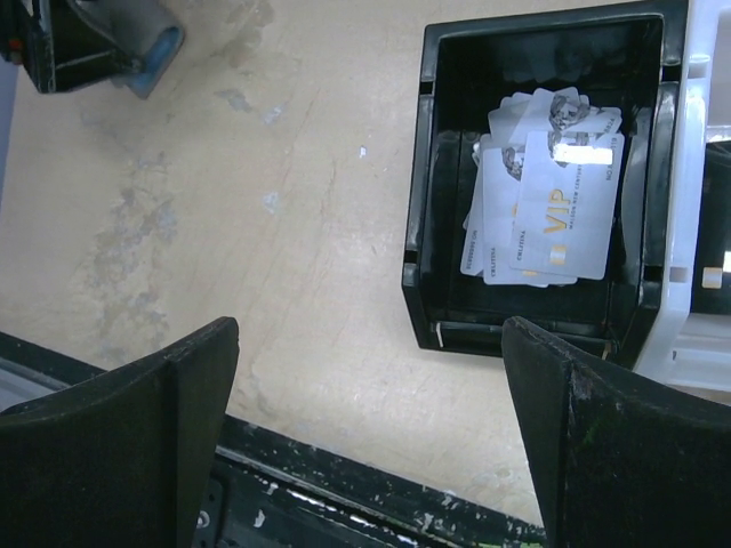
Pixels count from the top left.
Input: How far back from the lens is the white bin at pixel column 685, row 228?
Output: 19.3 cm
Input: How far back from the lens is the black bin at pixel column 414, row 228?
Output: 23.6 cm
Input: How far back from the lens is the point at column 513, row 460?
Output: 29.3 cm
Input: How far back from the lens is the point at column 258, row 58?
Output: 36.4 cm
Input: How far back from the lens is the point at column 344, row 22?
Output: 33.8 cm
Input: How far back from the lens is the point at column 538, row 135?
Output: 27.2 cm
